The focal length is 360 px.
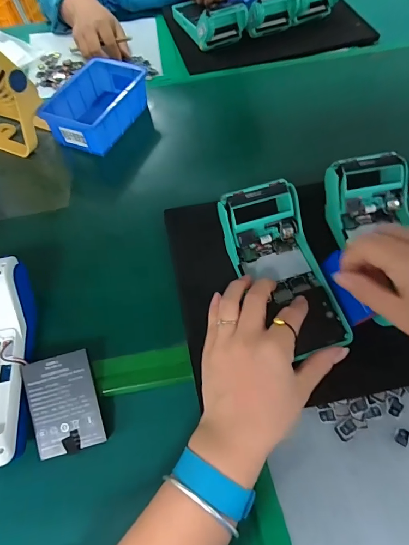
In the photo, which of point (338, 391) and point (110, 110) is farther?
point (110, 110)

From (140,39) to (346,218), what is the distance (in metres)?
0.57

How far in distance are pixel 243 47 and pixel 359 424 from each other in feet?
2.09

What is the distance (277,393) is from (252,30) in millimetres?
646

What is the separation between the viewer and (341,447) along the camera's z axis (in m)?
0.31

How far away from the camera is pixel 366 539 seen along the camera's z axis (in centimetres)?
27.8

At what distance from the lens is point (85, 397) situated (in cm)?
32.6

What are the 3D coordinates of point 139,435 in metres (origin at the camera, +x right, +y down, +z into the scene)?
(-0.060, 0.150, 0.331)

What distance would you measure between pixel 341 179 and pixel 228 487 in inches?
11.74

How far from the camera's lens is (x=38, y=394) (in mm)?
324

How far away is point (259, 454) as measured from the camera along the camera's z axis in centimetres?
26.6

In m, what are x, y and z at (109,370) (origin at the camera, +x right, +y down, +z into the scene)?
(-0.091, 0.094, 0.347)

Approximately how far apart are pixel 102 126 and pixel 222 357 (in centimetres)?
35.9

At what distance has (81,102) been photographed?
0.55 metres

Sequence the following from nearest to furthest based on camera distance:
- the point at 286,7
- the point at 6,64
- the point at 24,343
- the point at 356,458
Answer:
the point at 356,458 → the point at 24,343 → the point at 6,64 → the point at 286,7

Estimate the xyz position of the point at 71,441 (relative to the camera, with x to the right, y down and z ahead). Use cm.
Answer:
(-11.7, 14.8, 31.5)

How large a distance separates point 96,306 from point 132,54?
0.53 meters

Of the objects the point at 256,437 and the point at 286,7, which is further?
the point at 286,7

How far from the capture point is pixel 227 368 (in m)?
0.28

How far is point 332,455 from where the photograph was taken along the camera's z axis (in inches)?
12.09

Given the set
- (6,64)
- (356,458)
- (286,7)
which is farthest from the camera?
(286,7)

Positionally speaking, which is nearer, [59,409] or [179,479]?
[179,479]

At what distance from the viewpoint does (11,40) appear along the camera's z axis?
721mm
